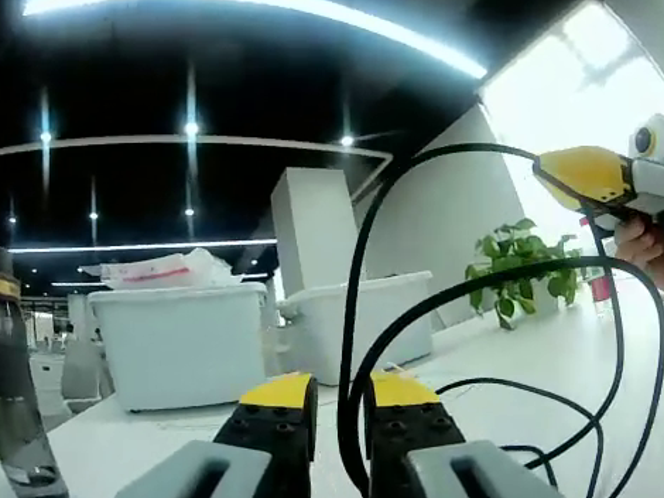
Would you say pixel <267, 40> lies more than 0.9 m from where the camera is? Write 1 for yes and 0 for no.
1
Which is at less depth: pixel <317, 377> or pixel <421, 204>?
Pixel <317, 377>
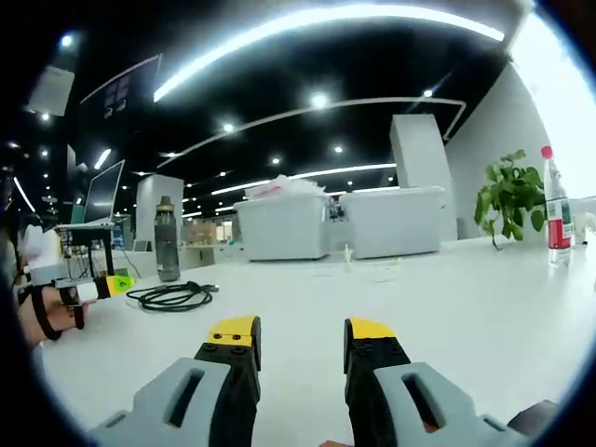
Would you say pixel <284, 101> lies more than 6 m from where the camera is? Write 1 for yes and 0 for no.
0
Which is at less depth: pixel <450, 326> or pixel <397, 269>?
Pixel <450, 326>
